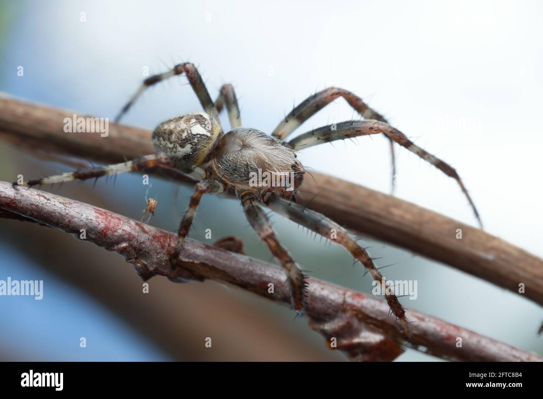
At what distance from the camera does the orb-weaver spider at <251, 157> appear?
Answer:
3.3 cm
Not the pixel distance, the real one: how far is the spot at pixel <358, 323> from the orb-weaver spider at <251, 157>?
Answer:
0.9 cm
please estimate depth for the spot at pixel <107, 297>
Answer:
3.7 cm
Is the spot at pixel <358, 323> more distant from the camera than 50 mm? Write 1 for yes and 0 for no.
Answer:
0
